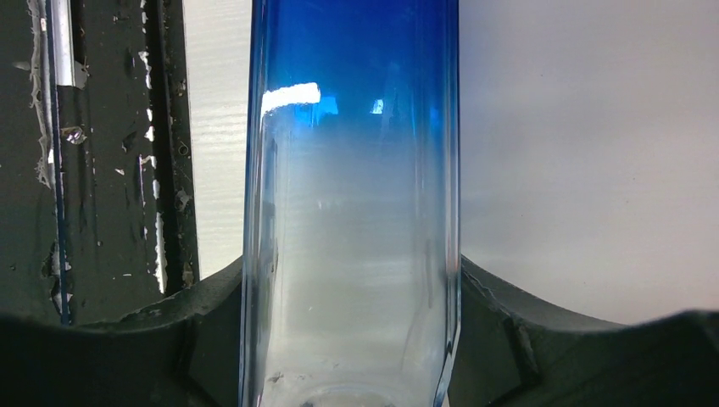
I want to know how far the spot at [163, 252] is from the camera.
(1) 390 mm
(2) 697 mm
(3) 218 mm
3
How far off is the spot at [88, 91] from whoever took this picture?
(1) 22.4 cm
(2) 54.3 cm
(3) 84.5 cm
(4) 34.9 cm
1
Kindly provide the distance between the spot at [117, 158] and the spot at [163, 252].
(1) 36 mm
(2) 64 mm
2
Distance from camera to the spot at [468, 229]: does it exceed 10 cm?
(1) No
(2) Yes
2
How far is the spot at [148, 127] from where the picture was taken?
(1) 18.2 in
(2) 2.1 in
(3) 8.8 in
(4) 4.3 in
3
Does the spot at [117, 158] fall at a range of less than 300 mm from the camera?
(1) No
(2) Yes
2
